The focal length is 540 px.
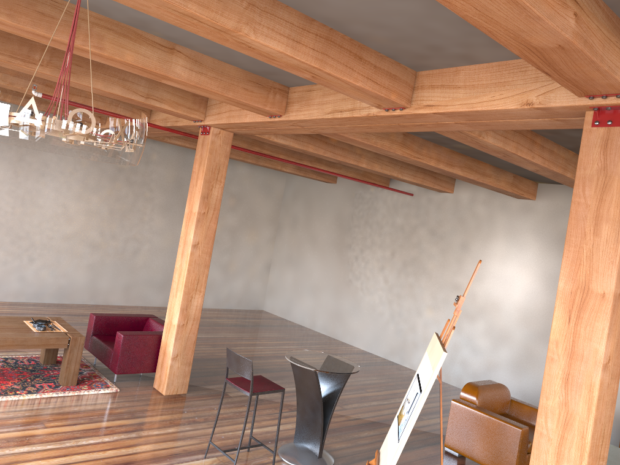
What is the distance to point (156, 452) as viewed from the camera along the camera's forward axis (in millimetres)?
4802

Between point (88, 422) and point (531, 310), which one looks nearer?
point (88, 422)

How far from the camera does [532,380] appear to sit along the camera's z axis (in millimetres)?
7994

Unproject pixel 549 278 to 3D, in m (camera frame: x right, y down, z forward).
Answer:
(3.49, 0.66, 7.96)

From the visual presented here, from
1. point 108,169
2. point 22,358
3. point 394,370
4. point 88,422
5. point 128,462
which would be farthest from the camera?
point 108,169

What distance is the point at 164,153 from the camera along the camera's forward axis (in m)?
10.8

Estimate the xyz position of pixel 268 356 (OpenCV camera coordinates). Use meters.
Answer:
(-0.65, 1.96, 8.71)

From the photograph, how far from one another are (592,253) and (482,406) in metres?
3.55

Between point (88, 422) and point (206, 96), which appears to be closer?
point (206, 96)

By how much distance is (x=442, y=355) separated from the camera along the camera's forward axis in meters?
3.30

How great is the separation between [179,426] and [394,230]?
5.91m

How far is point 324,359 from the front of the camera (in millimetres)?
5316

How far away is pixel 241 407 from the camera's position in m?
6.27

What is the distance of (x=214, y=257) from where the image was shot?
11837mm

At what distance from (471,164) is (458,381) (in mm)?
3774

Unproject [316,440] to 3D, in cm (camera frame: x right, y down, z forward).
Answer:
(6, 193, 513)

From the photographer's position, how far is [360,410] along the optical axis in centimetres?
690

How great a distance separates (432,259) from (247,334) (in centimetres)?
361

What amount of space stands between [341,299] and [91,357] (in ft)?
17.2

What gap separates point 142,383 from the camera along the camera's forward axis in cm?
646

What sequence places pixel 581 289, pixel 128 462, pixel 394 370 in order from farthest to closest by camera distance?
pixel 394 370, pixel 128 462, pixel 581 289

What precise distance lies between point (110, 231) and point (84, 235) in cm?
49

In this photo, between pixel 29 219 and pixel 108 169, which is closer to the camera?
pixel 29 219
